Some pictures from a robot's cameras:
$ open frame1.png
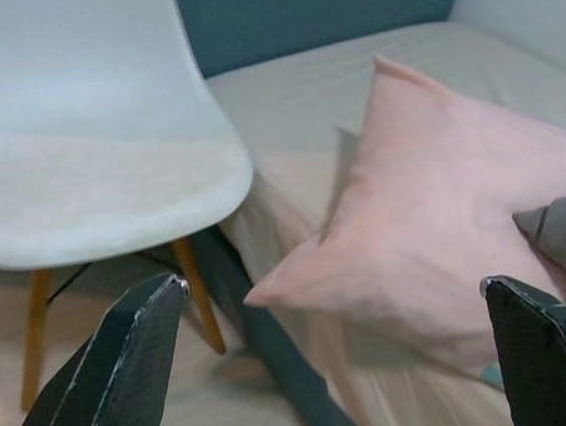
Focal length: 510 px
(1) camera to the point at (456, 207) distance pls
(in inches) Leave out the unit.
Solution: 21.0
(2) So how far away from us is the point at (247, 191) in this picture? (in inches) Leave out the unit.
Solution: 28.9
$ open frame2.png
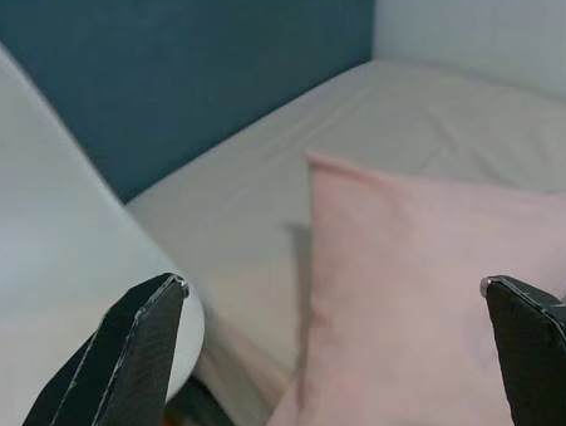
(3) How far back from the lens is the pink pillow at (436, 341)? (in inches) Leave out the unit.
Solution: 16.9
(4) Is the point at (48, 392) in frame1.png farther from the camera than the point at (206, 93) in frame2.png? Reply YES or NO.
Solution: NO
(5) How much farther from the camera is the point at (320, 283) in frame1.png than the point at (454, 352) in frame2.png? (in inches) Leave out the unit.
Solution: 4.5
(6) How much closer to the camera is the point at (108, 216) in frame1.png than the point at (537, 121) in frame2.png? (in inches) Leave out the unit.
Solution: 12.0
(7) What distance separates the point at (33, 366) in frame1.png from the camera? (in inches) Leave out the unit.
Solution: 32.8
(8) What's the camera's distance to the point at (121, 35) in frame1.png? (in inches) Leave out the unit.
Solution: 33.0
